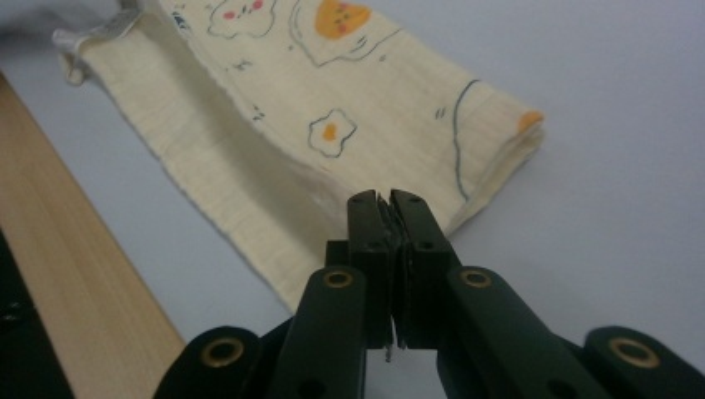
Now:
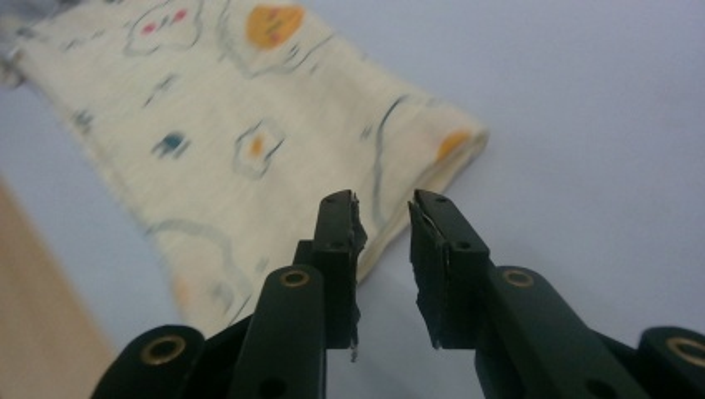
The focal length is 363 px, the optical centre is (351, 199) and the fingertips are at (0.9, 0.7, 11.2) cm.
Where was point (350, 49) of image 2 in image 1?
[417, 40]
